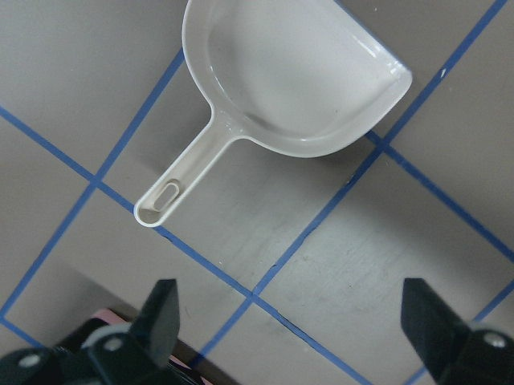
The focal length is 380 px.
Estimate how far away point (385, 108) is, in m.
0.396
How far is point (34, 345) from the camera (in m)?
0.492
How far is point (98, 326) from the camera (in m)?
0.457
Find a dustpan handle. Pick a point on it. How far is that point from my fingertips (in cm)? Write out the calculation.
Where the fingertips would meet: pixel (290, 282), depth: about 15.9 cm
Dustpan handle: pixel (186, 172), depth: about 36.9 cm
Ahead = object depth - fingertip depth = 36.9 - 15.9 = 21.0 cm
Right of the fingertips: about -8.7 cm
Down from the fingertips: about -5.8 cm
Distance = sqrt(ahead^2 + right^2 + down^2) = sqrt(21.0^2 + (-8.7)^2 + (-5.8)^2) = 23.5 cm
